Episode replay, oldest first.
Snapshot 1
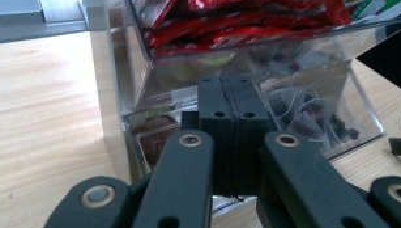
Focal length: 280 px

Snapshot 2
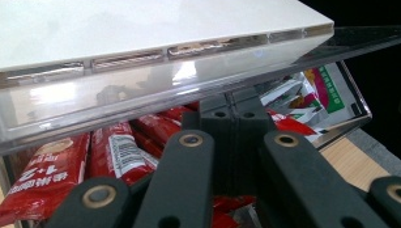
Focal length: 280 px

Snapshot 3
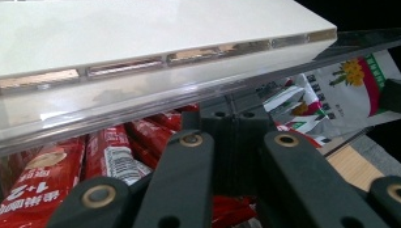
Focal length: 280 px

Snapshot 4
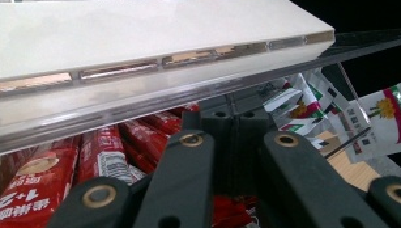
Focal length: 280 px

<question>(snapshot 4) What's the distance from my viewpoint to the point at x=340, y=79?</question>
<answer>About 244 mm from the camera.</answer>
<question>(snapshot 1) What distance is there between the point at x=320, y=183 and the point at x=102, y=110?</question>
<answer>About 283 mm.</answer>
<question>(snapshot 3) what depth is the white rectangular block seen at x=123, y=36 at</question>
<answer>The white rectangular block seen at x=123, y=36 sits about 156 mm away.</answer>
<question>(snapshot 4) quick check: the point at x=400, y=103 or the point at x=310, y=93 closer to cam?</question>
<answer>It's the point at x=310, y=93.</answer>
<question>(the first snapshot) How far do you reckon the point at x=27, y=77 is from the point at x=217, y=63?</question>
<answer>It's about 358 mm.</answer>
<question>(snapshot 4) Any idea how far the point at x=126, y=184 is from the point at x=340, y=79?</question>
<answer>It's about 231 mm.</answer>
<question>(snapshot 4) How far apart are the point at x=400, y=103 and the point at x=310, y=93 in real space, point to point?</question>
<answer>It comes to 125 mm.</answer>
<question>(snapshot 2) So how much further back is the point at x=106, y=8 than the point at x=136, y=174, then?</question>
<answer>Something like 69 mm.</answer>
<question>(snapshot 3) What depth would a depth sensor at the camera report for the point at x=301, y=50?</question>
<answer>Estimated at 203 mm.</answer>
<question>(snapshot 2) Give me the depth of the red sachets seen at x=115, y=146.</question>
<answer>Close to 125 mm.</answer>
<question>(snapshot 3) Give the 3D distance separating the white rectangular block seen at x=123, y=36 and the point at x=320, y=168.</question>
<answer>Estimated: 127 mm.</answer>
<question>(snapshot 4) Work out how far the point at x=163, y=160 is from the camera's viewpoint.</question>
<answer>Close to 72 mm.</answer>
